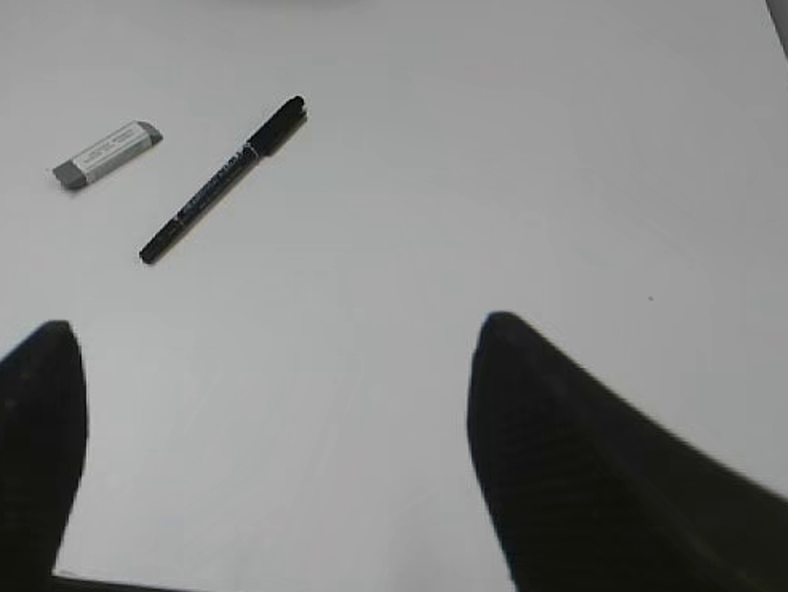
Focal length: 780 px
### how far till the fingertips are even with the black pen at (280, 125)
around 33.6 cm

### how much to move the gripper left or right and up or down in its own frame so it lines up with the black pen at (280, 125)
right by 0.5 cm / down by 6.8 cm

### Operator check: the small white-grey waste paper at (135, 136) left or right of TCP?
left

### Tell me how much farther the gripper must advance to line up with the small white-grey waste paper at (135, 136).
around 33.0 cm

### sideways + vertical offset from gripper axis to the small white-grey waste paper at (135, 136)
left by 7.8 cm / down by 7.2 cm

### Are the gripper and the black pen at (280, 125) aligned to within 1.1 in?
no

